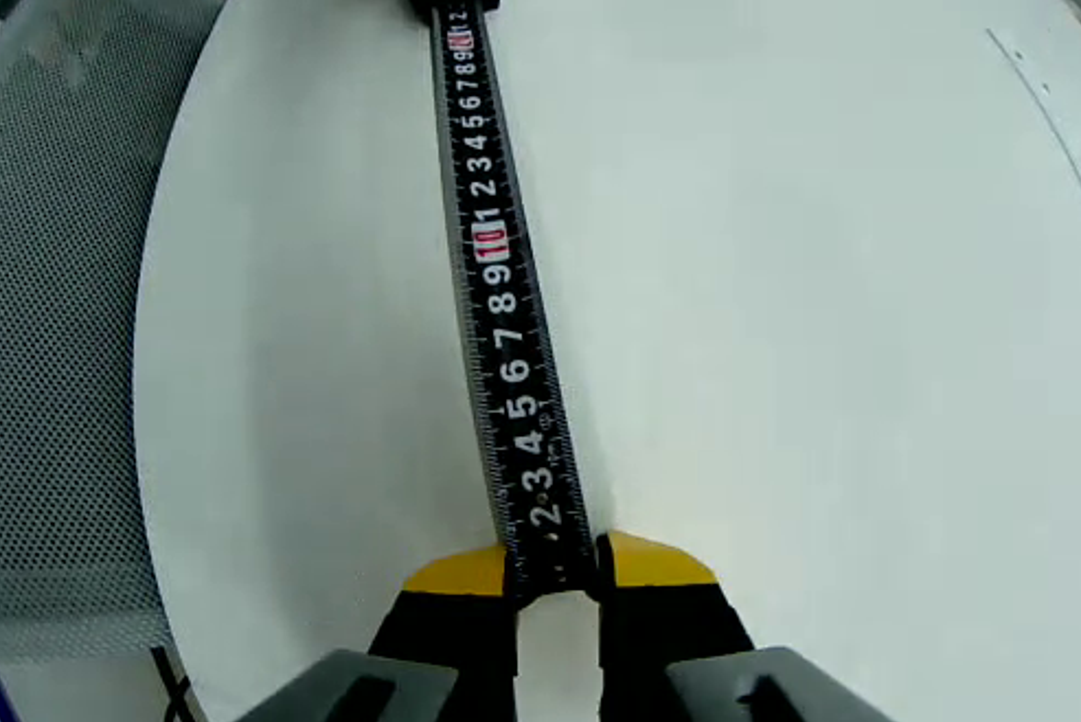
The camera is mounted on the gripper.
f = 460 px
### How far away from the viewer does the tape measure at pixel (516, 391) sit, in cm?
Close to 12.3cm.

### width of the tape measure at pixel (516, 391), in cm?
About 2.2cm, judging by the image.

